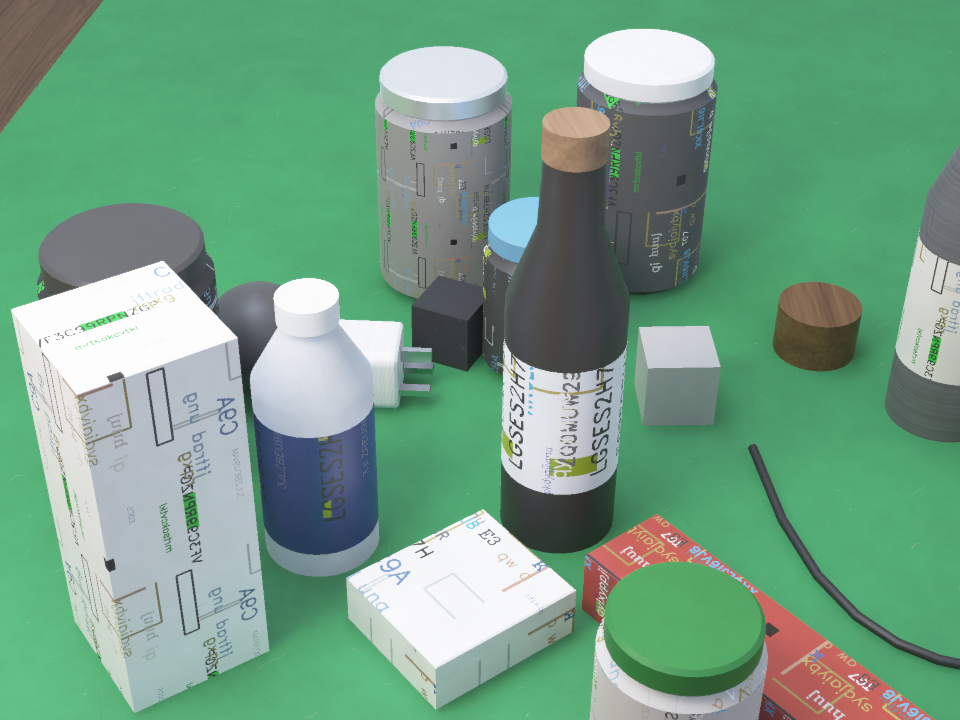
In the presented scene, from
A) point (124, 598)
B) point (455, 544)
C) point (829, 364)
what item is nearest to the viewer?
point (124, 598)

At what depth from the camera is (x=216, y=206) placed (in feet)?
3.518

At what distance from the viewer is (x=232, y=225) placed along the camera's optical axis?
1.051 m

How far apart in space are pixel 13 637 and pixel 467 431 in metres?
0.271

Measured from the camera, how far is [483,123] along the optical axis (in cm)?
90.4

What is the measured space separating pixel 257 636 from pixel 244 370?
0.186m

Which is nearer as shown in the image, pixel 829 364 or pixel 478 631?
pixel 478 631

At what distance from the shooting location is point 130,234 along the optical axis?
750 millimetres

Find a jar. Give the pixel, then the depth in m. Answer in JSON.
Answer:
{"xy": [440, 163], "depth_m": 0.909}

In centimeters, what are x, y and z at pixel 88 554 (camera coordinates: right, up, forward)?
(-17.1, -8.5, 66.8)

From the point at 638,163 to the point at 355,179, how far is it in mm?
261

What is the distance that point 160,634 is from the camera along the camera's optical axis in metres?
0.682

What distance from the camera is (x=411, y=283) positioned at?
0.964m

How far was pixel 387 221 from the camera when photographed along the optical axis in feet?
3.129

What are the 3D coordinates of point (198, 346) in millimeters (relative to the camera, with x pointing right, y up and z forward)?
(-114, 5, 616)

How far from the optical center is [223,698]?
706 mm

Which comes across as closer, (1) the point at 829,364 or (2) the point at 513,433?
(2) the point at 513,433

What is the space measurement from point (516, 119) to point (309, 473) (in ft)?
1.723
